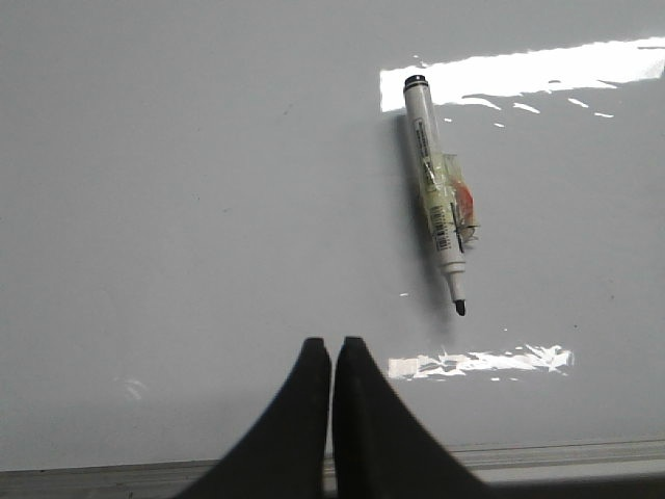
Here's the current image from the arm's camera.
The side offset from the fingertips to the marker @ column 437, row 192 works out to 0.06 m right.
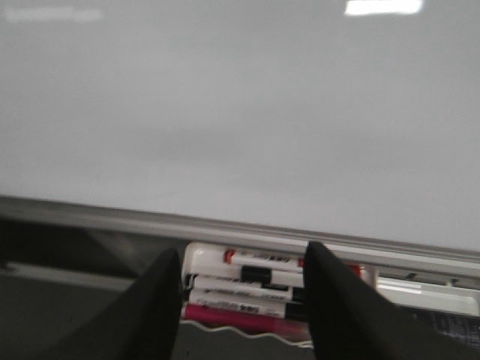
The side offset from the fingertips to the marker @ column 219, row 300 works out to 0.02 m left.
